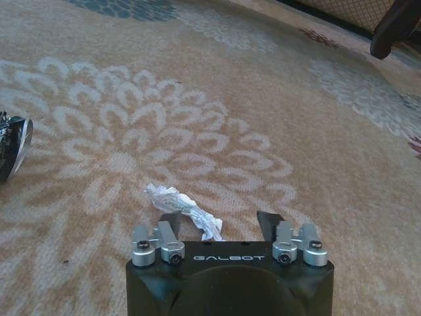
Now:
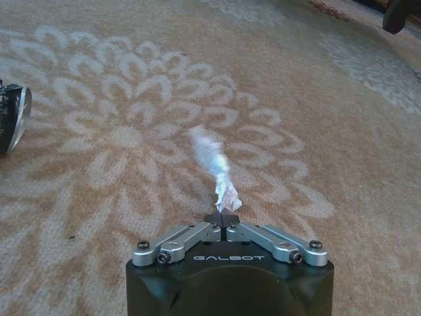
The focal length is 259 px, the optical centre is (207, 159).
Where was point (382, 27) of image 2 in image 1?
[370, 53]
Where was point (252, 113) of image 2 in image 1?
[243, 138]
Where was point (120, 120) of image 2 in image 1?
[116, 147]
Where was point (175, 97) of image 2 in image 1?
[169, 124]
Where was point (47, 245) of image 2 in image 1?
[41, 269]
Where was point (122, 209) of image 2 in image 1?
[114, 233]
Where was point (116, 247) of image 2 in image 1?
[108, 271]
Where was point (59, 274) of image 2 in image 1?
[52, 298]
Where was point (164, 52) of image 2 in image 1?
[159, 81]
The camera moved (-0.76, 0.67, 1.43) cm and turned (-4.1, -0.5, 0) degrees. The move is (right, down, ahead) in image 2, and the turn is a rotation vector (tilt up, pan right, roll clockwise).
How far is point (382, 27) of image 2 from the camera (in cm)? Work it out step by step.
In image 1: (370, 53)
Lens distortion: small
Without the rotation = (370, 53) rotated by (4.1, 0.5, 0) degrees = (379, 30)
Disparity in x = 379 - 382 = -3 px, too small to triangulate
Depth: about 118.7 cm
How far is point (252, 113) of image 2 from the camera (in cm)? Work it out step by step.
In image 1: (243, 138)
Lens distortion: small
Without the rotation = (243, 138) rotated by (4.1, 0.5, 0) degrees = (246, 119)
Disparity in x = 246 - 252 = -6 px, too small to triangulate
Depth: about 36.1 cm
